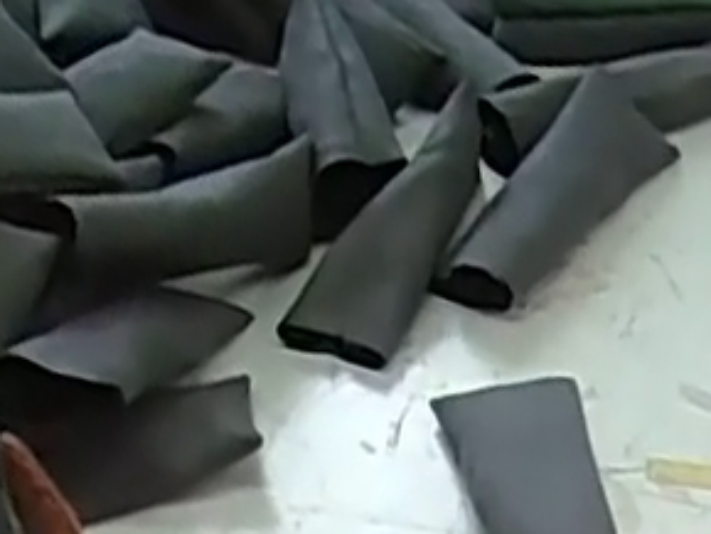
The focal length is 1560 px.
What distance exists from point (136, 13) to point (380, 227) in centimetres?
15.9

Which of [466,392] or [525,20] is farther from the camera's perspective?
[525,20]

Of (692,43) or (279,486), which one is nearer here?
(279,486)

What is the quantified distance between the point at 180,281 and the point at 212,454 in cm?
9.6

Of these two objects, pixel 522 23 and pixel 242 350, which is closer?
pixel 242 350

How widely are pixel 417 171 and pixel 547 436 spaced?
4.64 inches

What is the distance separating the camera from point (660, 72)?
57.7 centimetres

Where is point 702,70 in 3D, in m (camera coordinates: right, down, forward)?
(0.130, -0.074, 0.575)

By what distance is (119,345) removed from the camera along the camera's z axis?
44.9 centimetres

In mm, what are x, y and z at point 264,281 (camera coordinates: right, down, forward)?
(-31, 5, 540)

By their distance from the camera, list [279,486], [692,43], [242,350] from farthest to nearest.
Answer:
1. [692,43]
2. [242,350]
3. [279,486]

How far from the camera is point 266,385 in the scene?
49.4 cm

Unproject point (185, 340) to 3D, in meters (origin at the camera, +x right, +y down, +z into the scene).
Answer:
(-0.052, 0.023, 0.485)

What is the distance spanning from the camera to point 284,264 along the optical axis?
53.9cm

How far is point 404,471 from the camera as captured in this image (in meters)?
0.462

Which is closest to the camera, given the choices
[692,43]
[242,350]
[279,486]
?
[279,486]

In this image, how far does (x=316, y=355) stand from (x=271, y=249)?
0.154ft

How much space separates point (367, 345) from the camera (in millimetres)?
508

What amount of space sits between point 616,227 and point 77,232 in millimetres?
181

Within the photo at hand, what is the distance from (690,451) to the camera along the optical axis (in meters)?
0.450

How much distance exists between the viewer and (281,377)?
49.9cm

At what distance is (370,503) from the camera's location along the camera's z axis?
45.3 cm

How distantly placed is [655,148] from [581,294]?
72 millimetres
